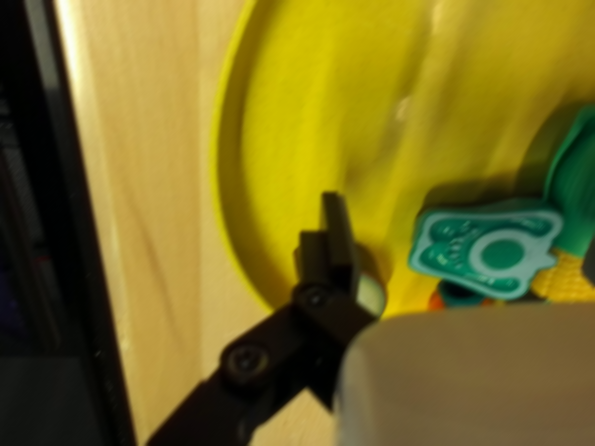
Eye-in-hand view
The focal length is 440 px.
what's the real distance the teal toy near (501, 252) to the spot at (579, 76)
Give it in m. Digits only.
0.073
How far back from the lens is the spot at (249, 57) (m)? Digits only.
0.137
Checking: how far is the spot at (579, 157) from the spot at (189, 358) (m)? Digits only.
0.209
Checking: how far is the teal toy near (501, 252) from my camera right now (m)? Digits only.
0.185
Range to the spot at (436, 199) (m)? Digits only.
0.193
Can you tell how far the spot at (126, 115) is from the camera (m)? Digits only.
0.155
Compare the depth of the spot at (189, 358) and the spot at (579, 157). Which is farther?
spot at (189, 358)
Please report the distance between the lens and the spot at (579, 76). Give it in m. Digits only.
0.167
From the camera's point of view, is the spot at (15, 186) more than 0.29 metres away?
No
